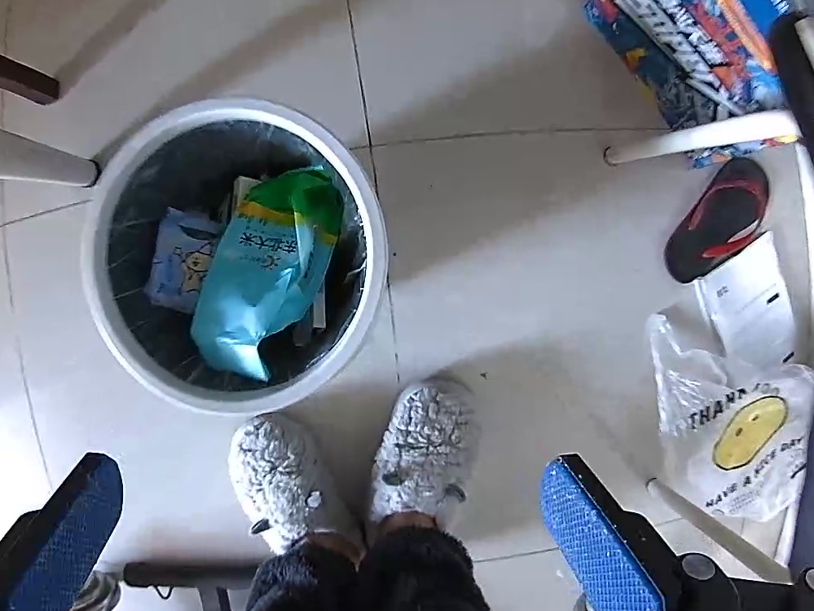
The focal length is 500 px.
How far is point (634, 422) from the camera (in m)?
0.608
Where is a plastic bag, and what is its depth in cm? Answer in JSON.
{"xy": [734, 422], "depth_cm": 48.7}
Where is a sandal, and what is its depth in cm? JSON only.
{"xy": [718, 222], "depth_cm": 54.4}
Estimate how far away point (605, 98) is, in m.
0.565
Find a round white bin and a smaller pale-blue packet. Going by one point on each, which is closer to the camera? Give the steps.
Round white bin: pixel (107, 316), depth ≈ 39.6 cm
Smaller pale-blue packet: pixel (178, 263), depth ≈ 44.2 cm
Compare the depths: 39.6 < 44.2
Closer to the camera: round white bin
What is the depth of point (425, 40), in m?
0.586
